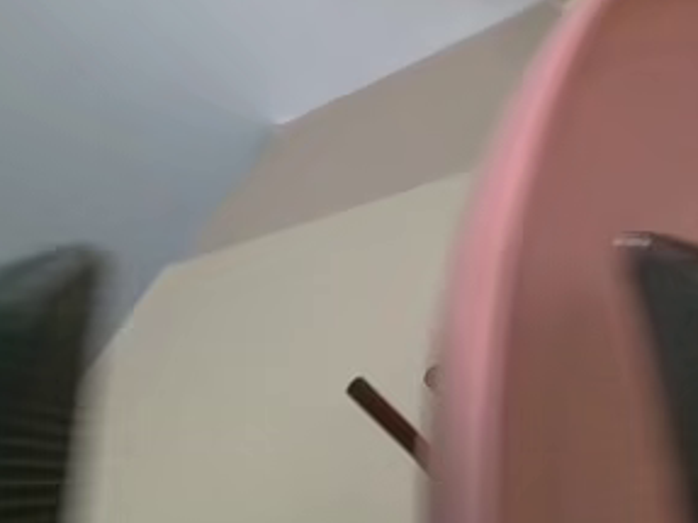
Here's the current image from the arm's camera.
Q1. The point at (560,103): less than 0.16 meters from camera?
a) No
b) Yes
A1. b

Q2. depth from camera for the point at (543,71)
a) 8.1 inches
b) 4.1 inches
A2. b

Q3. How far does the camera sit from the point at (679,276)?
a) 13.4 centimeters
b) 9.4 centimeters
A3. b

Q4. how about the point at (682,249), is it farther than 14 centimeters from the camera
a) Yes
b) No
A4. b

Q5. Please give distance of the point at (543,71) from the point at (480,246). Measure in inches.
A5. 0.8 inches.

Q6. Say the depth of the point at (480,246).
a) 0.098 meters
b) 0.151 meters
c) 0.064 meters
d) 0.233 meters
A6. a

